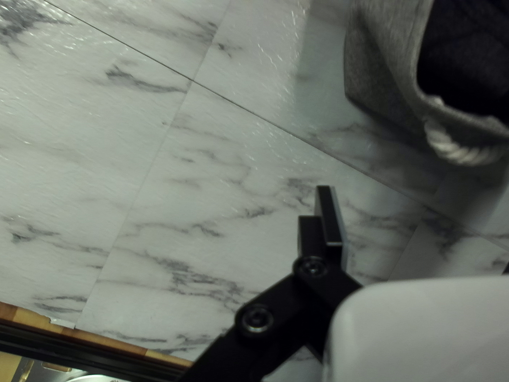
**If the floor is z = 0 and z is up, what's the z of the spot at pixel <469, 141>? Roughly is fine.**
Its height is 10 cm.

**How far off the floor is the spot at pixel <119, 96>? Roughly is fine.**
Its height is 0 cm.

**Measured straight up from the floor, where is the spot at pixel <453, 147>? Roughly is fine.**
Its height is 10 cm.

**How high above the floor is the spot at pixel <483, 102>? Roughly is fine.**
It's 8 cm up.

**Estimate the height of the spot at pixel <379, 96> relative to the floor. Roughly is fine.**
Its height is 2 cm.

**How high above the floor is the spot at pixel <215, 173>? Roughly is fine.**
It's 0 cm up.

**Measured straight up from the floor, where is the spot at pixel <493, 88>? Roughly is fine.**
It's 9 cm up.

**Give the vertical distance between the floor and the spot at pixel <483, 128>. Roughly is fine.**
Its height is 12 cm.

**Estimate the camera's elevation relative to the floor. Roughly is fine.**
The camera is at 38 cm.

